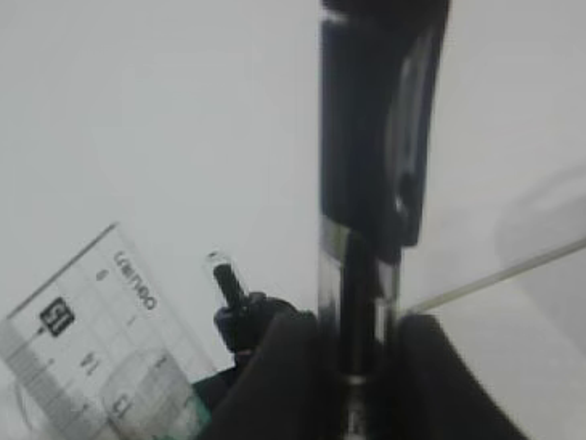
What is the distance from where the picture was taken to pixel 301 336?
11.0 centimetres

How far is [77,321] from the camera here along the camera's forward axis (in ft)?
0.44

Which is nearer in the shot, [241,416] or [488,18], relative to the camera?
[241,416]

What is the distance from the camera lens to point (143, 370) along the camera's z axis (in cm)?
14.2

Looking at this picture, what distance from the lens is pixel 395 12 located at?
0.282 feet

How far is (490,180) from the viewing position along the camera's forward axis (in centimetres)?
39.0

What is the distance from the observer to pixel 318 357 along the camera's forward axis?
10.7 cm

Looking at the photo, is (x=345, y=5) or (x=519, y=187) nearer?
(x=345, y=5)

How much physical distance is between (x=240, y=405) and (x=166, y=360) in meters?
0.06

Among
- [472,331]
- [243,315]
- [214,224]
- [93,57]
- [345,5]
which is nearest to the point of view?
[345,5]

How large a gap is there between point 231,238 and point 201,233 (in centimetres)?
1.4

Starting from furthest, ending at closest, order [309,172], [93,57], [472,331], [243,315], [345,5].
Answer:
[93,57] → [309,172] → [472,331] → [243,315] → [345,5]

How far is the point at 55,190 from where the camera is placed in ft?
1.24

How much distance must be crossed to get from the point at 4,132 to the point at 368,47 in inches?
14.22

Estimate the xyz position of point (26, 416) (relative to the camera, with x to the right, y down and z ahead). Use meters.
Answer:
(-0.040, 0.030, 0.126)

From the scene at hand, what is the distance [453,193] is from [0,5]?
332 millimetres

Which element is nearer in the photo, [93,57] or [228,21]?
[93,57]

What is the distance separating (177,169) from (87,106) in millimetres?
79

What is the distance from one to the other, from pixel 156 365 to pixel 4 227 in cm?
23.7

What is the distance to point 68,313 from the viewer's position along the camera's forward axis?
0.13 metres

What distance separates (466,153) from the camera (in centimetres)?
40.7

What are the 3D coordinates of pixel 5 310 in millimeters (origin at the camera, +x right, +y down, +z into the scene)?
(-111, 35, 320)

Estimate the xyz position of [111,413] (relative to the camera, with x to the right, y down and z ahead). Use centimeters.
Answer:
(-3.0, 3.2, 13.8)
